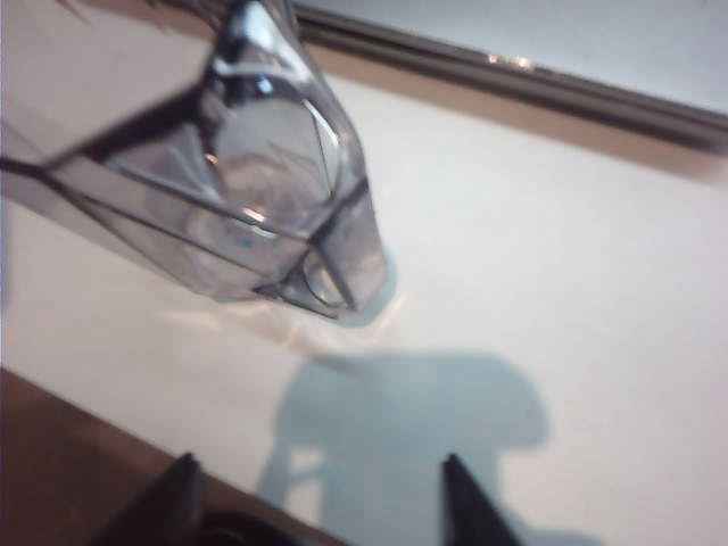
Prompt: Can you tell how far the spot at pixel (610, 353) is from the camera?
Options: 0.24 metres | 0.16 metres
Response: 0.16 metres

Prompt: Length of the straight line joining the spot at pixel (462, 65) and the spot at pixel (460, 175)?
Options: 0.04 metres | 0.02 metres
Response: 0.04 metres

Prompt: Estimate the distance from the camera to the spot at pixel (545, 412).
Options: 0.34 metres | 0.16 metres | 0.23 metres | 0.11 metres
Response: 0.16 metres

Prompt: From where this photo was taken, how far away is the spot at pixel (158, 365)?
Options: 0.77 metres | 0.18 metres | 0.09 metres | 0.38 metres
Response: 0.18 metres

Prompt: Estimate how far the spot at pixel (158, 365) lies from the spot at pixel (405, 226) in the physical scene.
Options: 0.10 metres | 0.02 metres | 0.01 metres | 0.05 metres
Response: 0.10 metres

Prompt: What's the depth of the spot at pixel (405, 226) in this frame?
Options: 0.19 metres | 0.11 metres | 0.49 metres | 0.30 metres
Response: 0.19 metres

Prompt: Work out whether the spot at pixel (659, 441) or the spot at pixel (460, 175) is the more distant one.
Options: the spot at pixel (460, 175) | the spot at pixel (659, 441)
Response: the spot at pixel (460, 175)

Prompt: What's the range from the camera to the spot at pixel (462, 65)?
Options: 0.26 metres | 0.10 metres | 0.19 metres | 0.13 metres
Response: 0.19 metres

